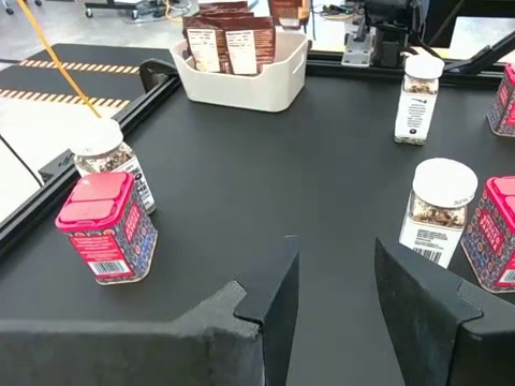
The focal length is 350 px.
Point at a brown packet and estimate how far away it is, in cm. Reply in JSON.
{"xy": [250, 31], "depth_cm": 48.7}
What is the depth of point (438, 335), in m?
0.066
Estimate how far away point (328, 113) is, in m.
0.540
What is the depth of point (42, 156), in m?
1.952
